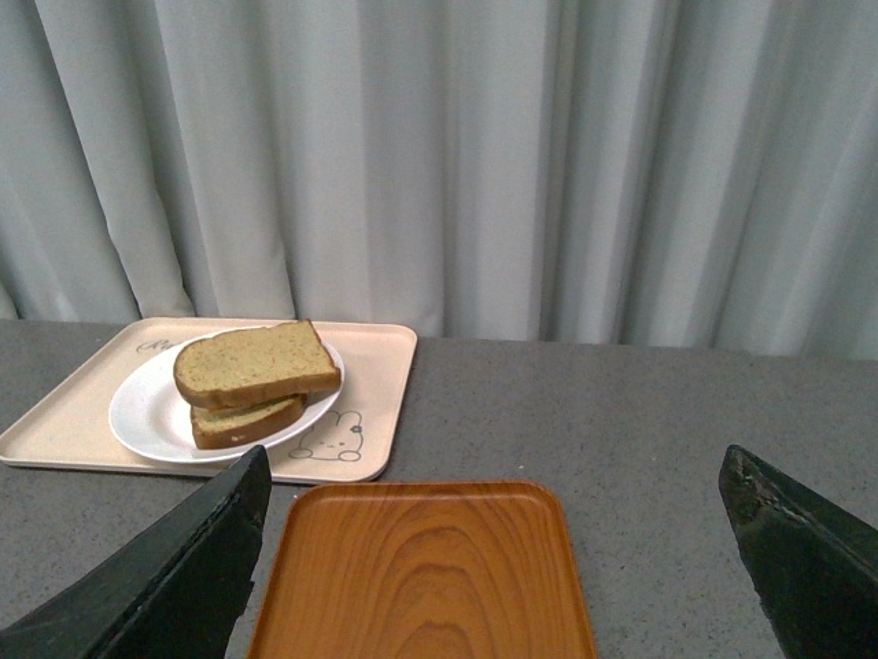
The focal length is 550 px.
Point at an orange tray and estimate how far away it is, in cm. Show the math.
Location: (391, 570)
Edge pixels: (273, 570), (575, 570)
Span in pixels = 575 − 273 = 302 px
Physical span ≈ 21.9 cm
Depth = focal length × physical span / span in pixels = 550 × 21.9 / 302 = 39.9 cm
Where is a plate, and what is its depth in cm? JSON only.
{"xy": [151, 424], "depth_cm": 54.0}
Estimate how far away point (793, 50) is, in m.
0.535
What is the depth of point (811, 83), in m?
0.546
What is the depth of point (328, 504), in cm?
45.3
